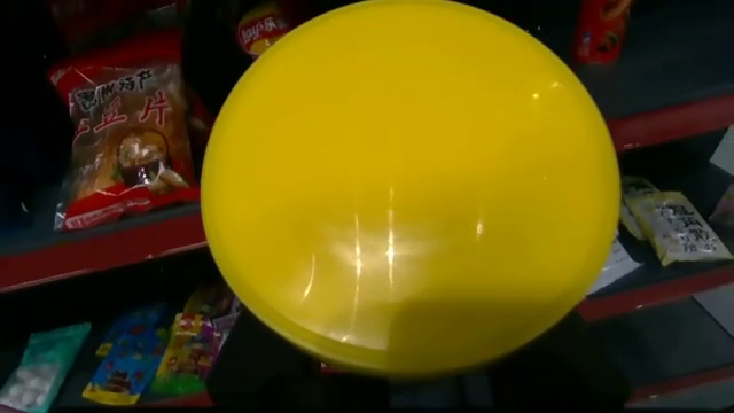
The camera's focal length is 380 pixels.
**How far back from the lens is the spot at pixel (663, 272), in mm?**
745

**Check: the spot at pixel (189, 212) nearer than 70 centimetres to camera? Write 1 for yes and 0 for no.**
1

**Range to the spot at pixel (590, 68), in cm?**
55.3

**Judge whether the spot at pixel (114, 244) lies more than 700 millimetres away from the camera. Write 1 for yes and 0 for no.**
0

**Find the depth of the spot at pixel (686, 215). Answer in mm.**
809

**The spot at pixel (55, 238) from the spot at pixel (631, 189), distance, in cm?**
107.9

